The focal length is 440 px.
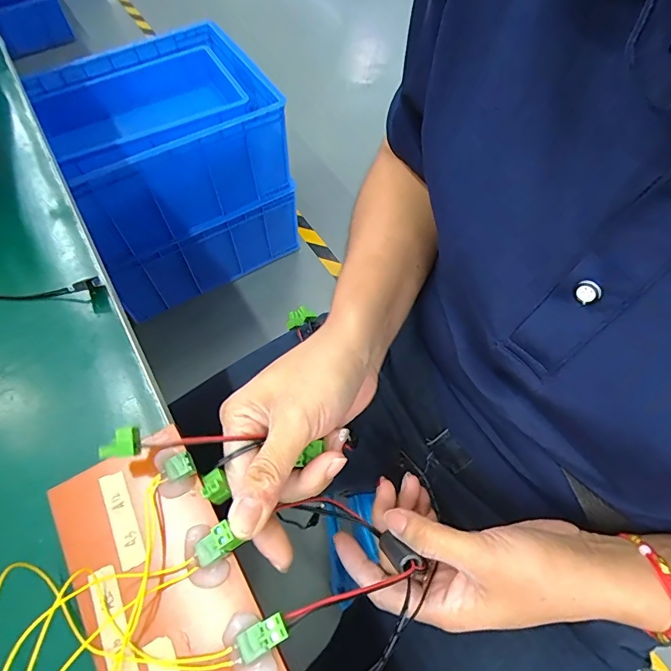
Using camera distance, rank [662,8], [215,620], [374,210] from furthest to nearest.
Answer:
[374,210] → [215,620] → [662,8]

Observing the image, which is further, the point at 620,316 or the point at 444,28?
the point at 444,28

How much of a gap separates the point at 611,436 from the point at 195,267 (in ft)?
3.472

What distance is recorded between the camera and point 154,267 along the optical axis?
103.9 centimetres

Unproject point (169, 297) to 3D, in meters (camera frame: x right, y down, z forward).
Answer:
(-0.432, -0.100, 1.140)

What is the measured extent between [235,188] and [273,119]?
173mm

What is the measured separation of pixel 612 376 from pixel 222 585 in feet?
0.688

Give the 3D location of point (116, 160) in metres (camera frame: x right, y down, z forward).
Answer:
(-0.417, -0.333, 0.831)

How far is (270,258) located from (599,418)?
43.85 inches

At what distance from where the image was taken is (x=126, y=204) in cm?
88.9

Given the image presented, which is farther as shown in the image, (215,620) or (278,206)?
(278,206)

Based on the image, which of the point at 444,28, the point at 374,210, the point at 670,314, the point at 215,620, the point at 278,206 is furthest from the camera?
the point at 278,206

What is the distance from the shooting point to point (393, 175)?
1.218 ft

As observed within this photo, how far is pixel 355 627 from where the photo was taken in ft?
1.467

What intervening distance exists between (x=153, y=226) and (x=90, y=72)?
41.2 centimetres

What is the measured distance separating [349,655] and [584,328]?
1.330 ft

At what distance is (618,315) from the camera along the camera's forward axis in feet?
0.633

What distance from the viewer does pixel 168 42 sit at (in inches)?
41.16

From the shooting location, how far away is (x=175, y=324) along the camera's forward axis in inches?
46.32

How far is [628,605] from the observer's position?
233 millimetres

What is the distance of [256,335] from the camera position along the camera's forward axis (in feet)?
4.213

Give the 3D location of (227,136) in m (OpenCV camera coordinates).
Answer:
(-0.219, -0.404, 0.887)
